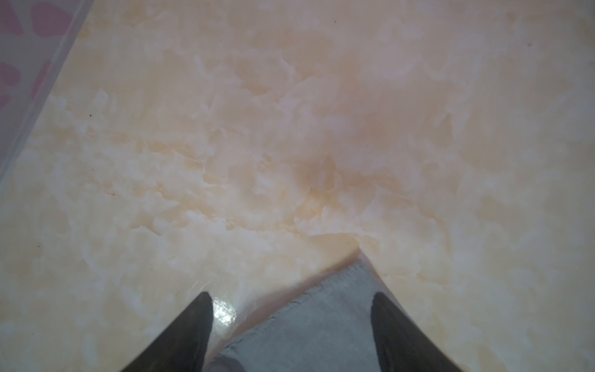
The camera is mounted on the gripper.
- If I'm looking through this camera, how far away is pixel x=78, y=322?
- 17 centimetres
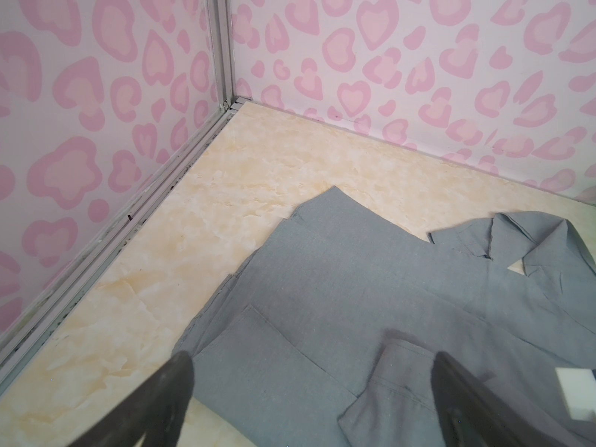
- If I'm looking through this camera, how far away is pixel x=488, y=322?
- 33 centimetres
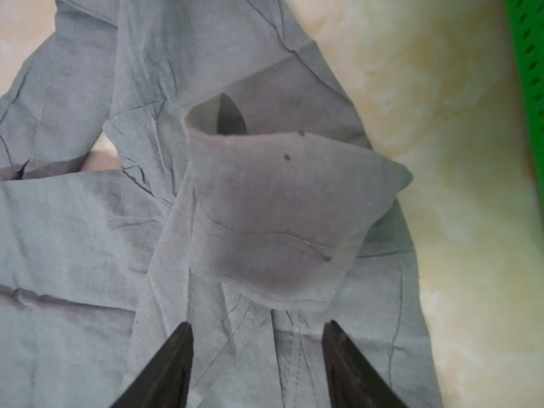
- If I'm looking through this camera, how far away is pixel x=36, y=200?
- 17 centimetres
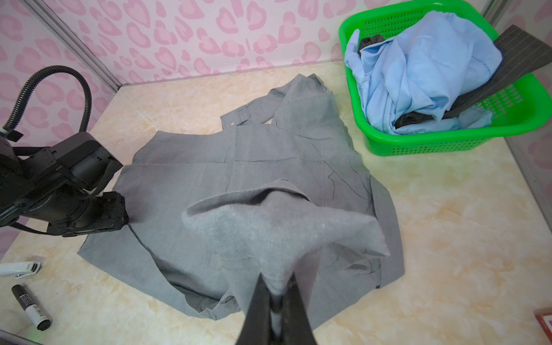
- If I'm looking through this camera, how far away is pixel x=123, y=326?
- 35 centimetres
